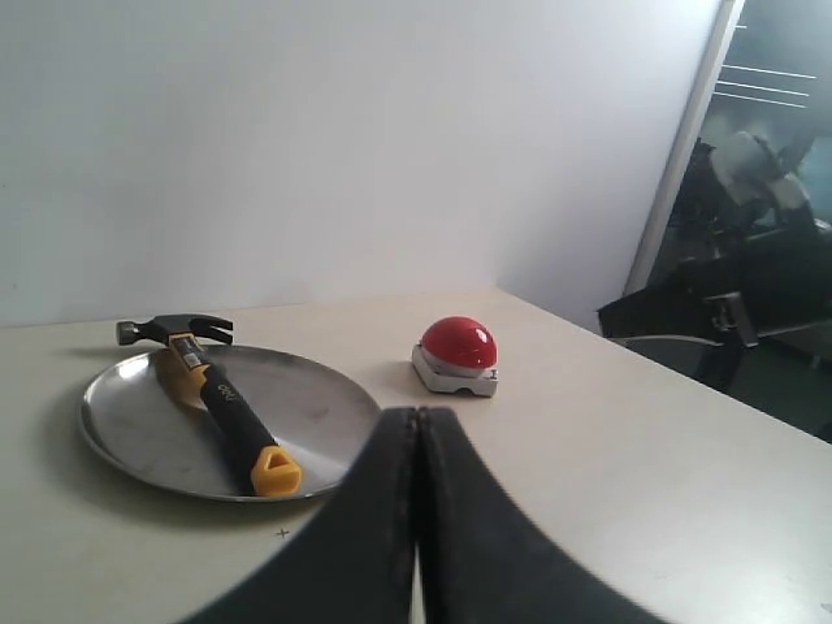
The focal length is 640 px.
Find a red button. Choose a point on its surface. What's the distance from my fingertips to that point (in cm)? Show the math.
Where the fingertips would meet: pixel (422, 453), depth ≈ 12.0 cm
Red button: pixel (460, 341), depth ≈ 70.7 cm
Ahead = object depth - fingertip depth = 70.7 - 12.0 = 58.7 cm
Right of the fingertips ≈ 5.1 cm
Down from the fingertips ≈ 3.3 cm
Total distance = √(ahead² + right² + down²) = √(58.7² + 5.1² + 3.3²) = 59.0 cm
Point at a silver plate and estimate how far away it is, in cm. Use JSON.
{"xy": [319, 415], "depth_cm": 61.5}
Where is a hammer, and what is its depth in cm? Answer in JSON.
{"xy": [276, 475], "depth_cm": 46.3}
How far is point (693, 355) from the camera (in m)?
2.366
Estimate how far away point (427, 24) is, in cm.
87.1
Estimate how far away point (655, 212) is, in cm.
154.1
